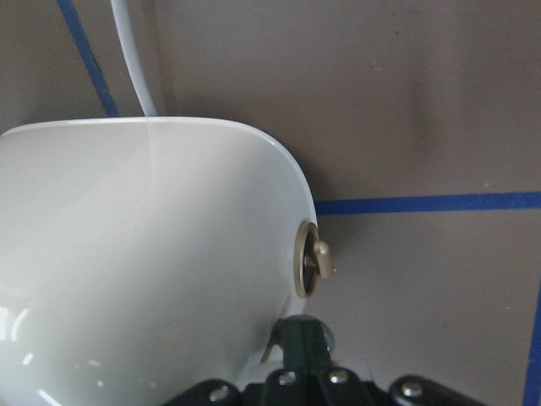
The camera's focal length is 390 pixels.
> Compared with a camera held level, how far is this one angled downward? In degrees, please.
Around 52 deg.
